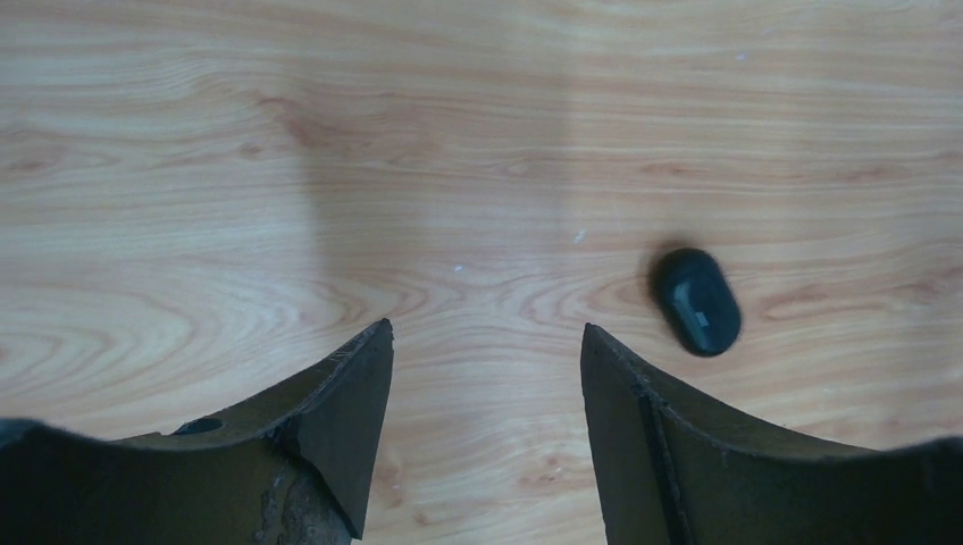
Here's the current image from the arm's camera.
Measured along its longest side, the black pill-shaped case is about 6.2 cm.
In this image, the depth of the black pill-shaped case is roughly 25.0 cm.
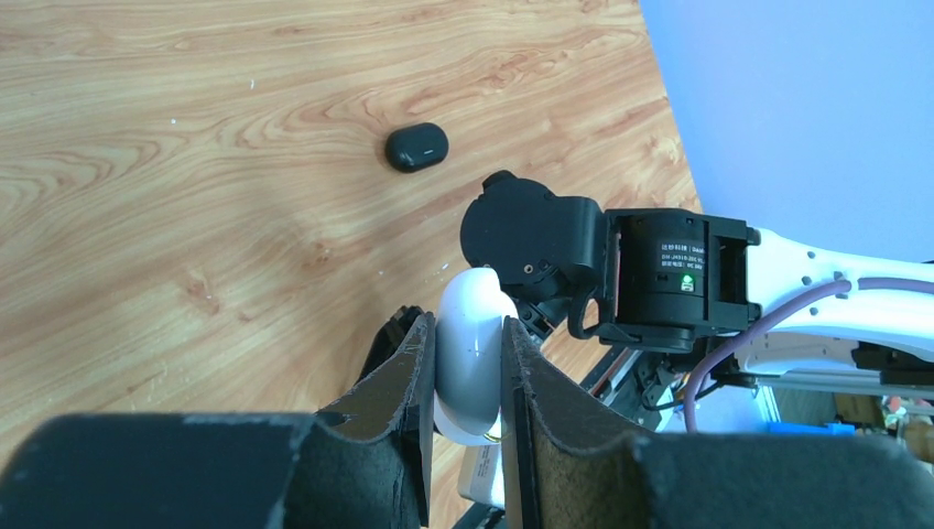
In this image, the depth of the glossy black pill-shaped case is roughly 42.0 cm.
